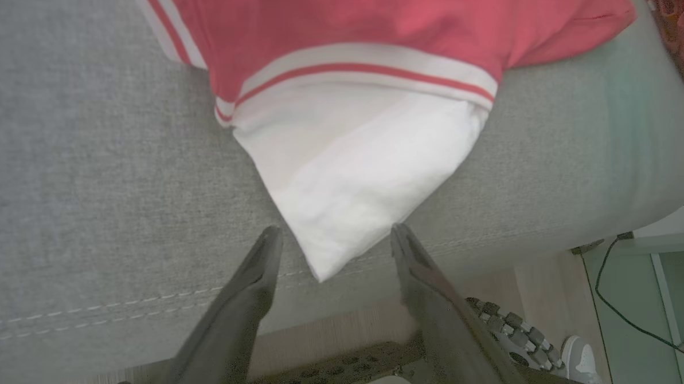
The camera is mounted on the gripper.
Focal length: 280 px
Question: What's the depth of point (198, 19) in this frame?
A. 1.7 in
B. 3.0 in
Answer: B

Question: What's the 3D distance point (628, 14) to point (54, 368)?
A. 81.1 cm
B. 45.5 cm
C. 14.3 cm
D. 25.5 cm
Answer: B

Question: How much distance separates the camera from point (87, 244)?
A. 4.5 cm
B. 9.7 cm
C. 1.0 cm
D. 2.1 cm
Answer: B

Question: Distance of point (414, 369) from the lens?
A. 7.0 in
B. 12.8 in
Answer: B

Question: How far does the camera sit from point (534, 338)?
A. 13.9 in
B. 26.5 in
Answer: A

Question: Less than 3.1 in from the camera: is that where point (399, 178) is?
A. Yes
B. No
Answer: B

